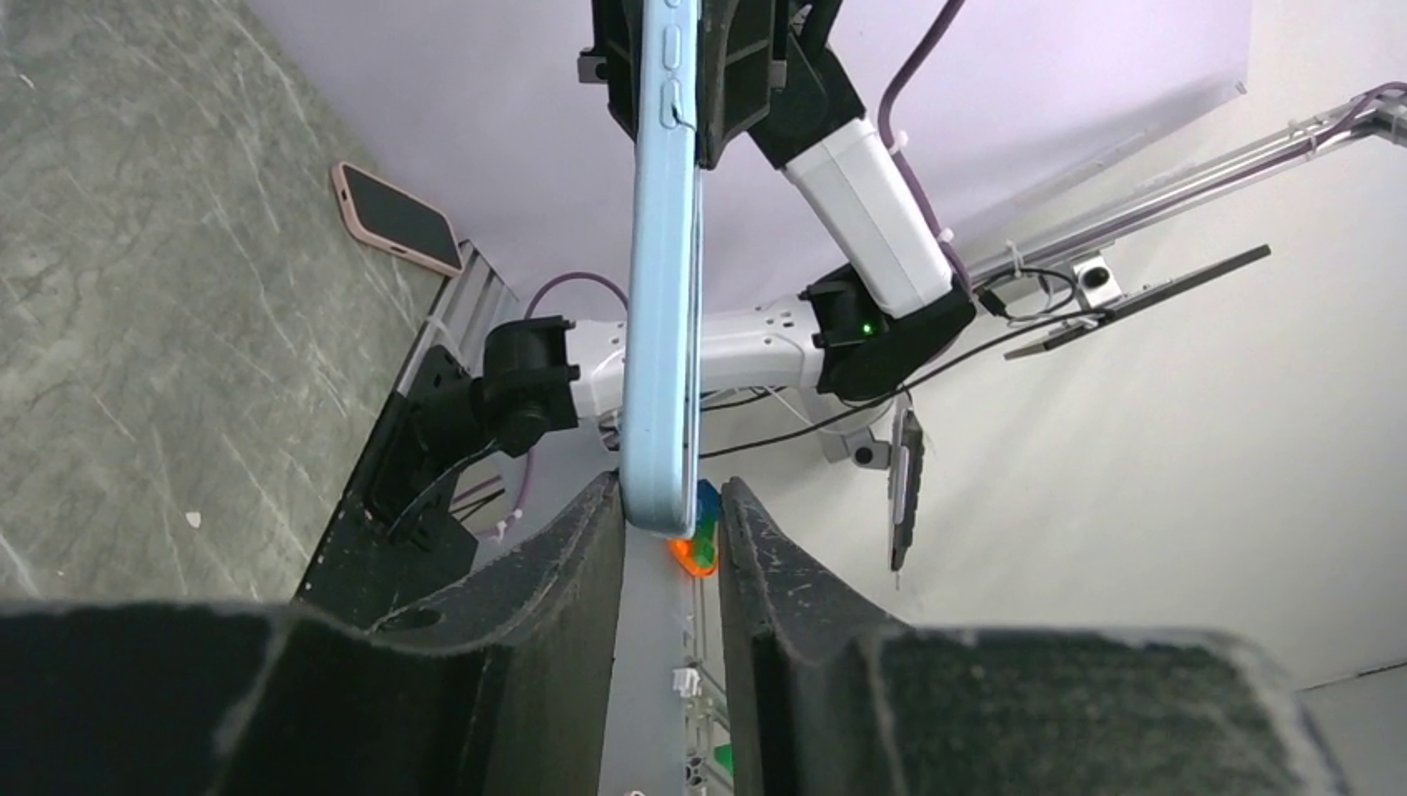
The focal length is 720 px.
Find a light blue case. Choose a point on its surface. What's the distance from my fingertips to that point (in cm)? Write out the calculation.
Where the fingertips would meet: pixel (672, 486), depth ≈ 14.9 cm
Light blue case: pixel (661, 335), depth ≈ 13.6 cm
Forward = object depth − fingertip depth = 13.6 − 14.9 = -1.3 cm
Right of the fingertips ≈ -0.2 cm
Down from the fingertips ≈ -3.0 cm
Total distance = √(forward² + right² + down²) = √((-1.3)² + (-0.2)² + (-3.0)²) = 3.3 cm
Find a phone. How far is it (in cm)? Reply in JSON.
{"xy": [394, 223], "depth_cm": 66.0}
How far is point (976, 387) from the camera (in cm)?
118.9
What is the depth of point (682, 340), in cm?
13.6
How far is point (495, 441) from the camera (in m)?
0.56
